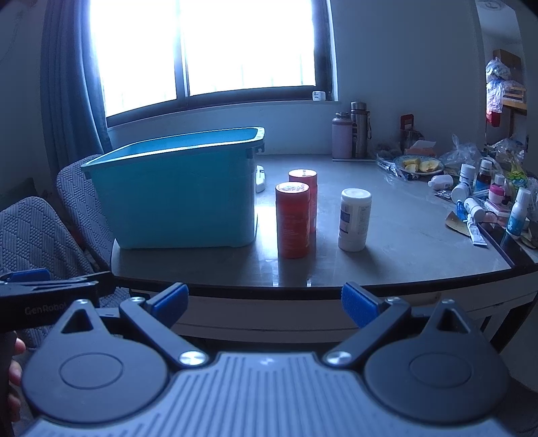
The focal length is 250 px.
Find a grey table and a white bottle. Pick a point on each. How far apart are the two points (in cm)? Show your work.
Grey table: pixel (404, 242), depth ≈ 39.2 cm
White bottle: pixel (354, 220), depth ≈ 35.4 cm
Difference across the image ≈ 11.5 cm
Depth difference = 39.2 − 35.4 = 3.8 cm
Total distance = √(difference across the image² + depth difference²) = √(11.5² + 3.8²) = 12.1 cm
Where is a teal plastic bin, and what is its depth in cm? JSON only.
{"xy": [174, 198], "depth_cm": 35.3}
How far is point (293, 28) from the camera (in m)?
0.939
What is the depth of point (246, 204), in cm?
37.0
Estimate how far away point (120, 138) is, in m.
1.054
